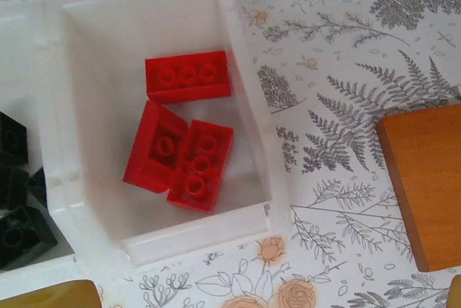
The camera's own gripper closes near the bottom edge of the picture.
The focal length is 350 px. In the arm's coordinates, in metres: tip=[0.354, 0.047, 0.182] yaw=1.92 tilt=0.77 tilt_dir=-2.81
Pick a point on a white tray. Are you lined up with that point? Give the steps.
White tray: pixel (63, 70)
Going straight down, the gripper lands at: (269, 289)
Error right in the image ≈ -0.124 m
Error up in the image ≈ 0.127 m
Image right, in the arm's axes = (cos(yaw), sin(yaw)) = (cos(1.92), sin(1.92)) = (-0.342, 0.940)
Image up, in the arm's axes = (-sin(yaw), cos(yaw)) = (-0.940, -0.342)
Move = error right * image right + error up * image up = -0.124 * (-0.342, 0.940) + 0.127 * (-0.940, -0.342) = (-0.077, -0.160) m
Target = tip + move = (0.354, 0.047) + (-0.077, -0.160) = (0.277, -0.113) m
Distance to move = sqrt((-0.077)^2 + (-0.160)^2) = 0.178 m
Lined up (within 0.02 m)? 0.178 >= 0.02, so no
